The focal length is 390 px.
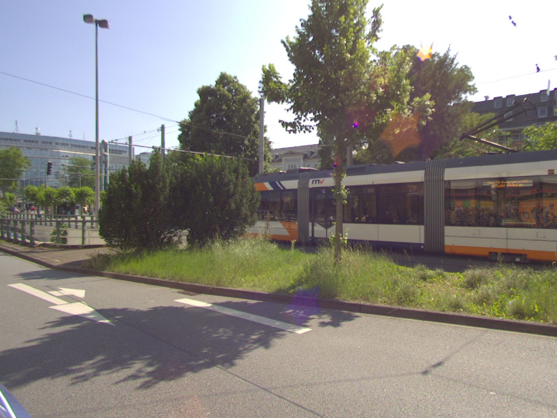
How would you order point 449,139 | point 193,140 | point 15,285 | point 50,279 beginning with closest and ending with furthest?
point 15,285 < point 50,279 < point 449,139 < point 193,140

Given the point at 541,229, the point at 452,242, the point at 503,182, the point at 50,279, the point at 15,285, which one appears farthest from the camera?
the point at 452,242

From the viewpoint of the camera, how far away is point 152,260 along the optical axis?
9676 millimetres

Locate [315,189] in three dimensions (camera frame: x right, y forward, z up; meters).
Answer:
(1.59, 16.40, 0.81)

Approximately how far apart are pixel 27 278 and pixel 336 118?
7814mm

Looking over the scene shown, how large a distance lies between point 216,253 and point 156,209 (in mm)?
3838

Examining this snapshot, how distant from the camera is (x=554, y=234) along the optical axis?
32.8 feet

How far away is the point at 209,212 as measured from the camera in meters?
11.8

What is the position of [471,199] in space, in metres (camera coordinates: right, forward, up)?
(6.97, 13.49, 0.33)

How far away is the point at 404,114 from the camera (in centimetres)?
840

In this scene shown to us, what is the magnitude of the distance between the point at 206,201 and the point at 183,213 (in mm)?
843

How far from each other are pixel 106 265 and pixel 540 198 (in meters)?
11.7

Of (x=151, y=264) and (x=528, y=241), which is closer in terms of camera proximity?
(x=151, y=264)

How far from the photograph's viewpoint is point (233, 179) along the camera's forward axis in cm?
1221

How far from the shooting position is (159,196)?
36.9 feet

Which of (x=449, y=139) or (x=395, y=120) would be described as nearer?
(x=395, y=120)

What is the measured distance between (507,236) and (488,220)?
0.95m

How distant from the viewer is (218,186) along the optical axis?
39.9 feet

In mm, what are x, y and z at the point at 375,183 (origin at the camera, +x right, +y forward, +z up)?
(3641, 14327, 945)

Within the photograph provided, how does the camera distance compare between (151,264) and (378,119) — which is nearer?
(378,119)

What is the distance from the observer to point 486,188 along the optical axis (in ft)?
37.2

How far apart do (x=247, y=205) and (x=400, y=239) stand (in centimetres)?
555

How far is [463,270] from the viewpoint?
31.3 ft
